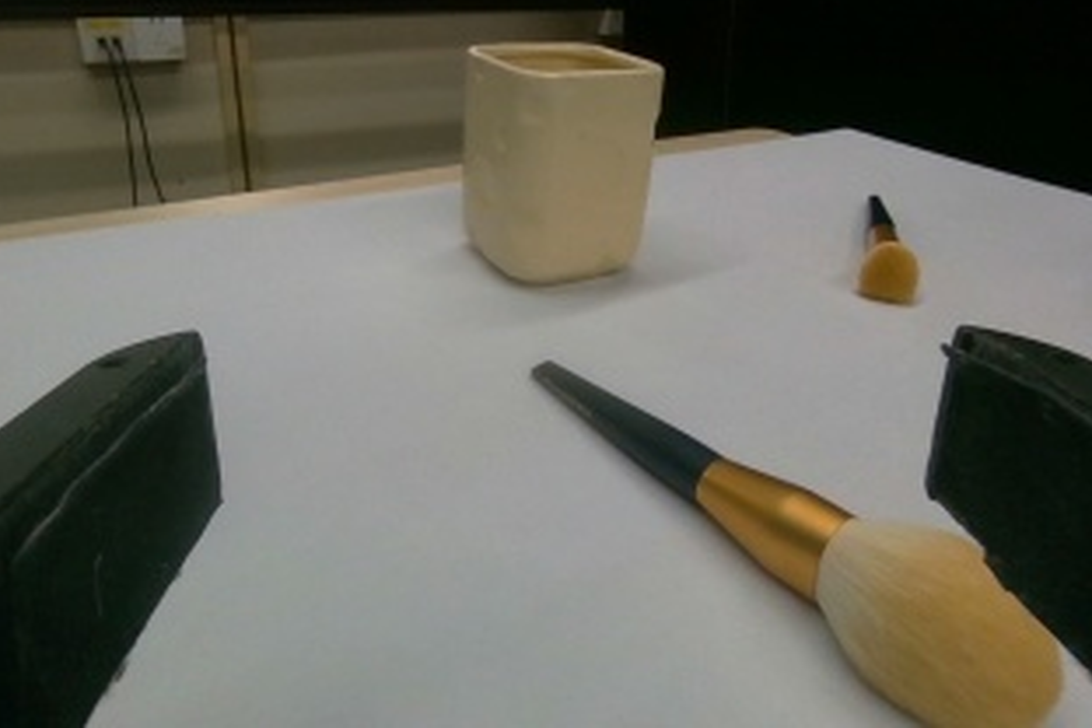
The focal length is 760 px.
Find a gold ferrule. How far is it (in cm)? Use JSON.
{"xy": [782, 523], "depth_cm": 21.4}
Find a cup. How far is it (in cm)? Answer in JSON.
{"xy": [561, 96], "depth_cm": 34.5}
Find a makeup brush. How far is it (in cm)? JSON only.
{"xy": [943, 638], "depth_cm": 17.2}
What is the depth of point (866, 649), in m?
0.185
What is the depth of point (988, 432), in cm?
8.2
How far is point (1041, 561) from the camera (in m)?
0.075
